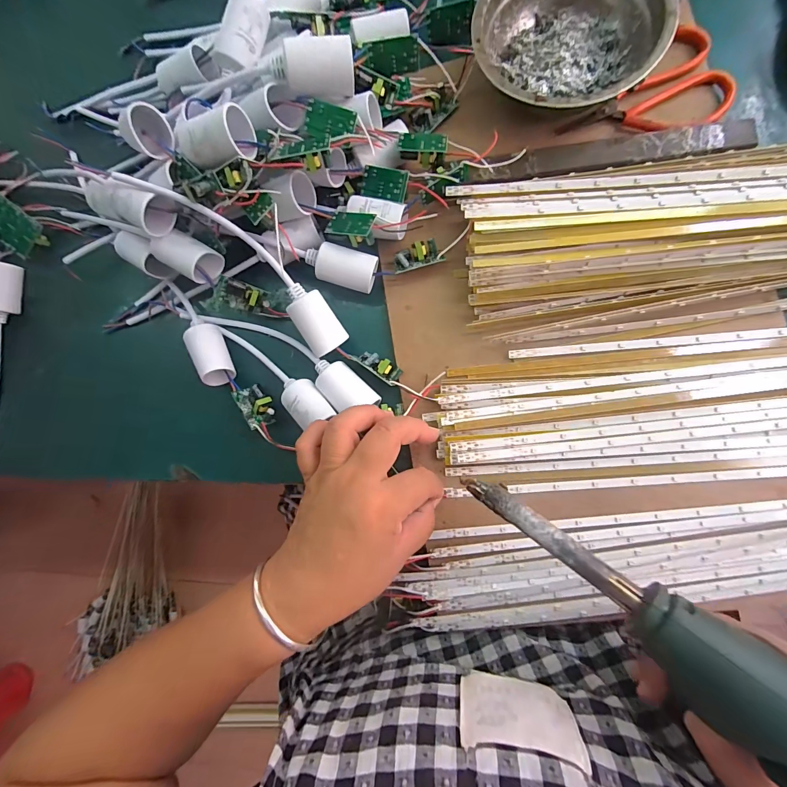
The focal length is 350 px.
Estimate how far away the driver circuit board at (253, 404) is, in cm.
27.5
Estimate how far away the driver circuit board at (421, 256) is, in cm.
26.8
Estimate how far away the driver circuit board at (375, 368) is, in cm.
25.9
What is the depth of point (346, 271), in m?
0.258
